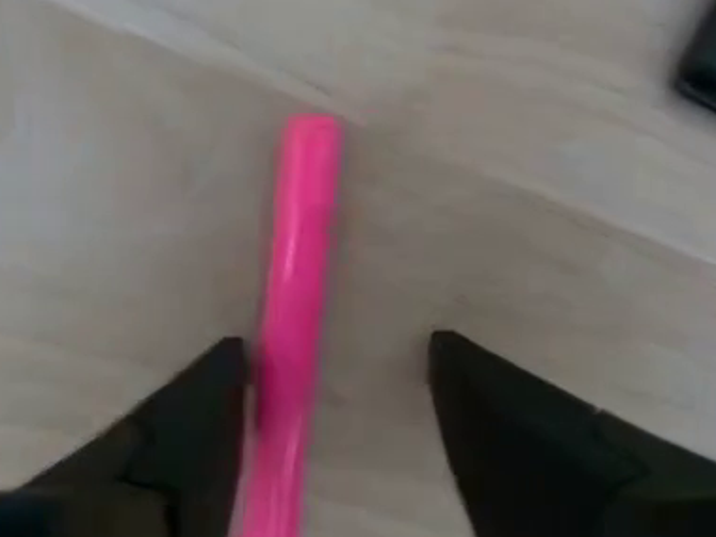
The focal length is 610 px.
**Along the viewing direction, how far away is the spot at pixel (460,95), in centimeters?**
About 8.8 cm.

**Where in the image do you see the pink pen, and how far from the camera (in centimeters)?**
(296,281), 8.5 cm

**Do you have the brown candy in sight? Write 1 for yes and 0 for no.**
0

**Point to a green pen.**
I can't tell, because I don't see any green pen.

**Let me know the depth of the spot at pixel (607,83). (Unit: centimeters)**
Approximately 9.0 cm.

